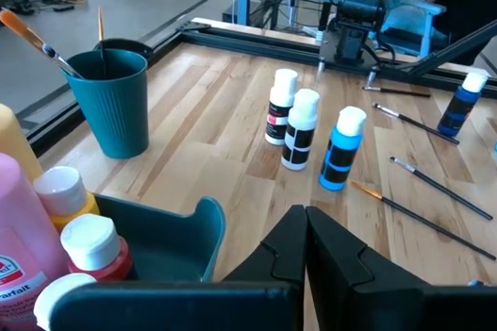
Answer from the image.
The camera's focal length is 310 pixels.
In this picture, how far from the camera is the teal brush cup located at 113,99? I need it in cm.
30.8 centimeters
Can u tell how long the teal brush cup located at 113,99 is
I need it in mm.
118 millimeters
